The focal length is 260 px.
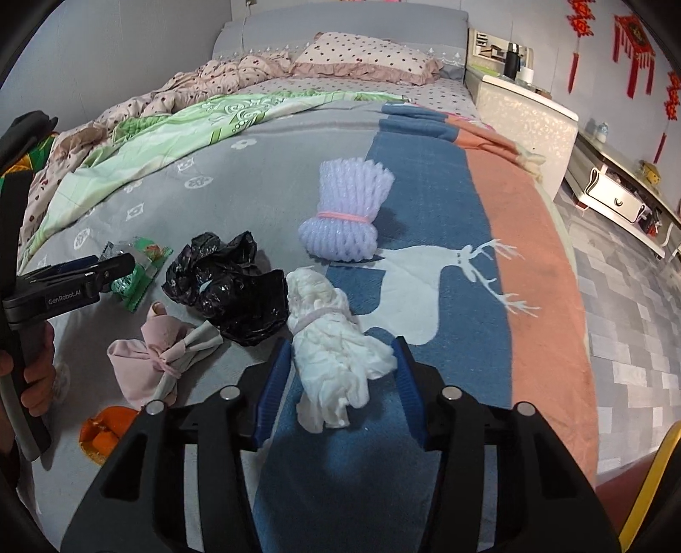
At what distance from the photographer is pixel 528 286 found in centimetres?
16.8

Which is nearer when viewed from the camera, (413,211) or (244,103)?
(413,211)

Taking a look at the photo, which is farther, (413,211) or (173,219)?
(173,219)

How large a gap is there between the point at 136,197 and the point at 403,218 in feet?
1.329

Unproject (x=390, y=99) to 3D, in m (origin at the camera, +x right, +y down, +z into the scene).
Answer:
(0.135, -0.490, 0.595)

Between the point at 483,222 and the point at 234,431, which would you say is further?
the point at 483,222

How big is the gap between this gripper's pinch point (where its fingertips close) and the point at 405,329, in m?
0.044

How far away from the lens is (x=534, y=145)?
0.720m

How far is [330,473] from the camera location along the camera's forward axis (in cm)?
10.3

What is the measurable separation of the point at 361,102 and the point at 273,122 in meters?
0.201

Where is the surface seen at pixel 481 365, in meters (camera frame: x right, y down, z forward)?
(0.082, 0.052, 0.132)

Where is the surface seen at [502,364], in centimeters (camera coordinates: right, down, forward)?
(9.7, 5.3, 13.1)

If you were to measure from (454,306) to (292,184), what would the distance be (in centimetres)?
21.5

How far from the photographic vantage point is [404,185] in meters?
0.256

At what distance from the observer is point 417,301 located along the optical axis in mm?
162

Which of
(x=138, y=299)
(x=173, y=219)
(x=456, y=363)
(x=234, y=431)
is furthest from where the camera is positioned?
(x=173, y=219)

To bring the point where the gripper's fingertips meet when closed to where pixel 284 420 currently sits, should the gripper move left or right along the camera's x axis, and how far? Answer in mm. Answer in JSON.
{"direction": "left", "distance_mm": 33}

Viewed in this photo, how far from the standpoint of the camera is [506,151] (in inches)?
12.01

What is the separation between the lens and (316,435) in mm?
117

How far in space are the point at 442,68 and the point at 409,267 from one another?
5.494ft

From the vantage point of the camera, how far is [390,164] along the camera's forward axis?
28.8cm

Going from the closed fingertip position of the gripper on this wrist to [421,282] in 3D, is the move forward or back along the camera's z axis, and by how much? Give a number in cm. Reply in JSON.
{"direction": "forward", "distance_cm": 4.3}

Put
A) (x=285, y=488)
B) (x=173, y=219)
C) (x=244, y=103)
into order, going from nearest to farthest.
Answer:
(x=285, y=488) → (x=173, y=219) → (x=244, y=103)

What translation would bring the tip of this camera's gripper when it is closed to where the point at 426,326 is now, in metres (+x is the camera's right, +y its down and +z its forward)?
(0.050, -0.006, 0.022)

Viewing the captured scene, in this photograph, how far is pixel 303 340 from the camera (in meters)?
0.118

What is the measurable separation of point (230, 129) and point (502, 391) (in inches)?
22.31

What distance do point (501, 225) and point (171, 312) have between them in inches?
11.75
